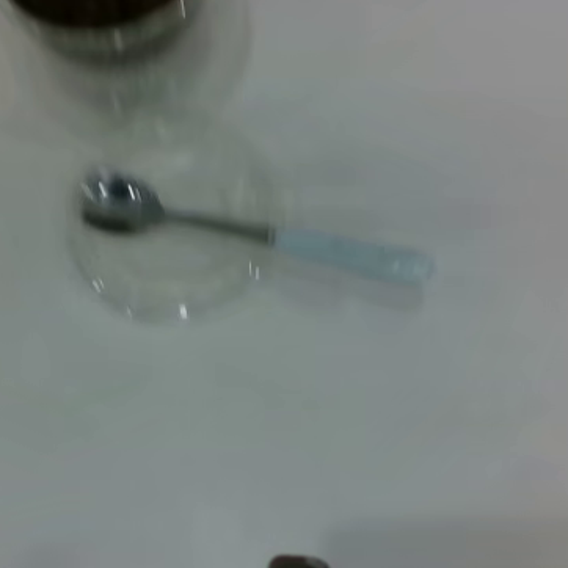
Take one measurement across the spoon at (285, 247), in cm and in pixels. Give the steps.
True size ≈ 14.7 cm
Edge pixels: (82, 193), (421, 283)
Apparent size = √((421 - 82)² + (283 - 193)²) = 351 px
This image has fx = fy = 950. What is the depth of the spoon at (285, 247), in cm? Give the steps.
Depth = focal length × true size / apparent size = 950 × 14.7 / 351 = 39.8 cm
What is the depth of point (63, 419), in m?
0.388
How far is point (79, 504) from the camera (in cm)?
37.9
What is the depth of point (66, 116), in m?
0.423
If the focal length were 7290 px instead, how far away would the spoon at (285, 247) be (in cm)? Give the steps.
Depth = focal length × true size / apparent size = 7290 × 14.7 / 351 = 305.3 cm
